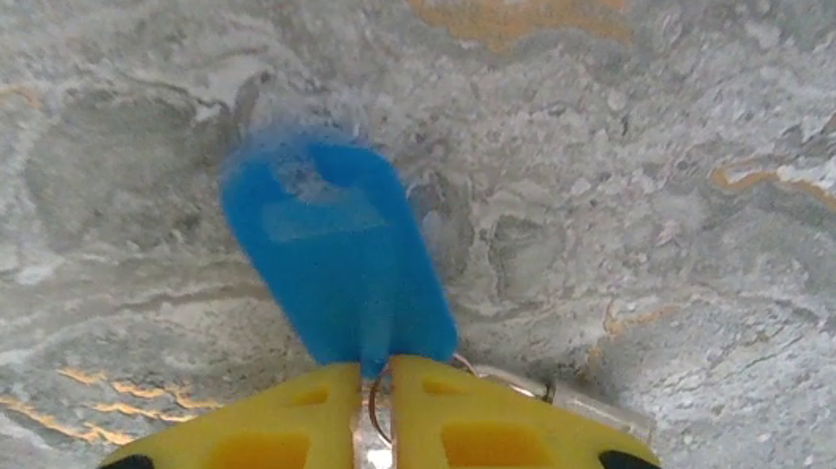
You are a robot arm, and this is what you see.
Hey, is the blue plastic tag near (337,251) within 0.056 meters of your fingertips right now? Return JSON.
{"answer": true}
